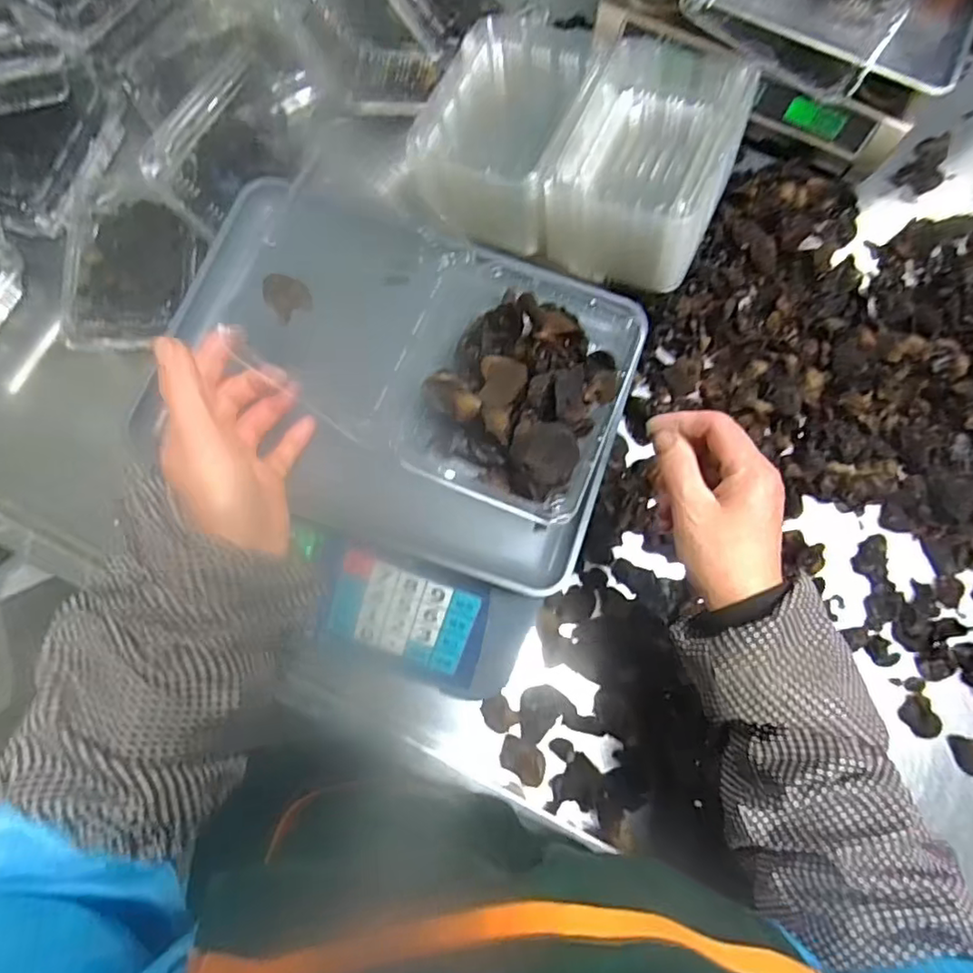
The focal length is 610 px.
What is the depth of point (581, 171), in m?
0.496
